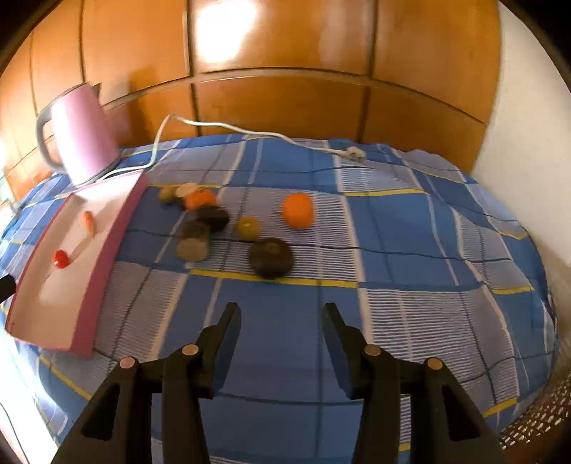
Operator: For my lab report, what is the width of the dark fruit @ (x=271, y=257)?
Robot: Roughly 0.041 m.
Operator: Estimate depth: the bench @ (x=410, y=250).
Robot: Roughly 0.229 m.
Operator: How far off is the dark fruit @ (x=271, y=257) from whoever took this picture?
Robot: Its depth is about 0.192 m.
